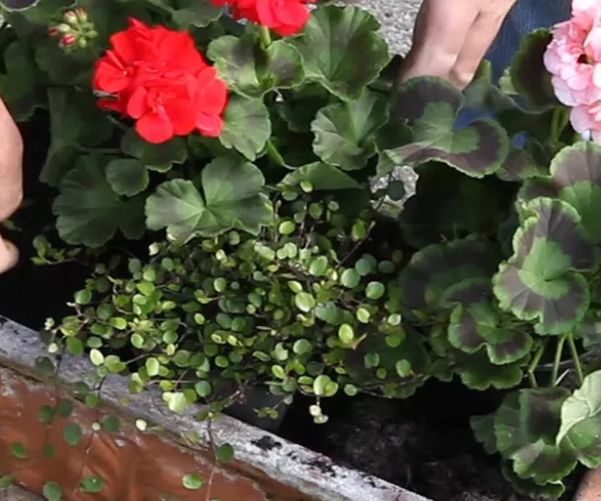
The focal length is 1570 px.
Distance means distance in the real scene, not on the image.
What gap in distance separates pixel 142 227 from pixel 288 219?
0.41ft

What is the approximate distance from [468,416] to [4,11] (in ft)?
1.80

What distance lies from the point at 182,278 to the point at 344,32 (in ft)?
0.81

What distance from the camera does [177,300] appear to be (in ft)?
4.38

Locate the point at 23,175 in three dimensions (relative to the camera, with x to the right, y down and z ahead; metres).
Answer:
(-0.24, -0.07, 1.37)

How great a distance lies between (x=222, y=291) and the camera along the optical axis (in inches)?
51.3

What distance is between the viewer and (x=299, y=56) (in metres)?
1.28

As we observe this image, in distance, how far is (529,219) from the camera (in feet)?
3.97

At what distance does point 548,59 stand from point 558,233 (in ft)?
0.44

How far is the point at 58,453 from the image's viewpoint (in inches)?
55.9

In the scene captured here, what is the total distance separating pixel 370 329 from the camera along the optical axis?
132 centimetres

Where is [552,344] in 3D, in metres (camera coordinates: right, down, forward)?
(0.21, 0.08, 1.32)

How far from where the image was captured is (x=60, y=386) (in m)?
1.33

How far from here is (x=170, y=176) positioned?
1342 millimetres

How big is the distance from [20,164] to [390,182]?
344mm

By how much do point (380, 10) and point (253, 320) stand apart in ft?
5.56

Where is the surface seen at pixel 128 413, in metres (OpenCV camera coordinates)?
(-0.14, 0.14, 1.31)

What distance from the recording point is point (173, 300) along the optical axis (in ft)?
4.36
